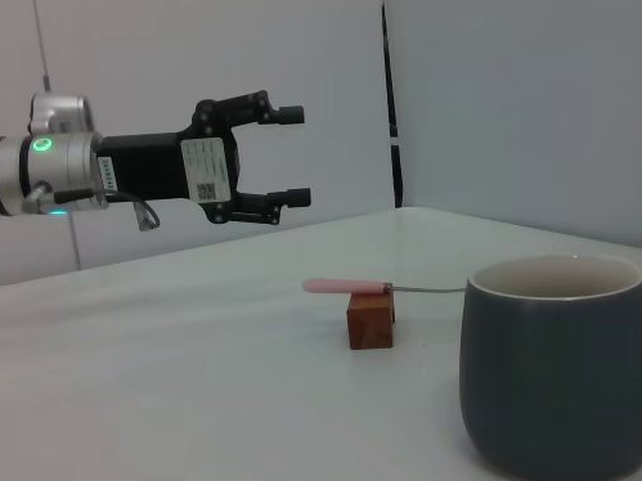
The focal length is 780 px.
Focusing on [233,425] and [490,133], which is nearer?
[233,425]

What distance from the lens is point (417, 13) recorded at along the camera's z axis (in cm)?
93.9

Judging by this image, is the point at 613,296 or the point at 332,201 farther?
the point at 332,201

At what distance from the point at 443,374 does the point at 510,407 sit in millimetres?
139

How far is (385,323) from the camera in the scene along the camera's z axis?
526mm

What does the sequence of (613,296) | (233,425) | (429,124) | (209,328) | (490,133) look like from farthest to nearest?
(429,124) → (490,133) → (209,328) → (233,425) → (613,296)

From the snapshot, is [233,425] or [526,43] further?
[526,43]

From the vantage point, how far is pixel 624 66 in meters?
0.697

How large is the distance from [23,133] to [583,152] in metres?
0.575

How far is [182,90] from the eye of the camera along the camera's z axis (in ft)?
2.920

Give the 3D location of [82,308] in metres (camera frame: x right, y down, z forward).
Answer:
(-0.211, 0.060, 0.707)

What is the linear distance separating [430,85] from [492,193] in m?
0.161

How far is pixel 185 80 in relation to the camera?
890mm

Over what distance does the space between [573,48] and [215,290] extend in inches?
16.22

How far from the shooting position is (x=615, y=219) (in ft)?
2.440

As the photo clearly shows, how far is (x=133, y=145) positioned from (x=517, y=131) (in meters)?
0.444

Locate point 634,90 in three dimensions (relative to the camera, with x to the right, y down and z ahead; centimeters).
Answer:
(28.3, -13.5, 69.3)

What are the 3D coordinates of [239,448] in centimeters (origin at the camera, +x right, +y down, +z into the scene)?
(-4.2, 10.8, 41.1)

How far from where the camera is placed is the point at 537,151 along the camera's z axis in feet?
2.674

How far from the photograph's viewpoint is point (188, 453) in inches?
16.23

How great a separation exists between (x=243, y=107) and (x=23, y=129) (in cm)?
38.6

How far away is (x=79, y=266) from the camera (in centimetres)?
88.0

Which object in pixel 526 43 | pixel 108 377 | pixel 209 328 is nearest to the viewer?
pixel 108 377
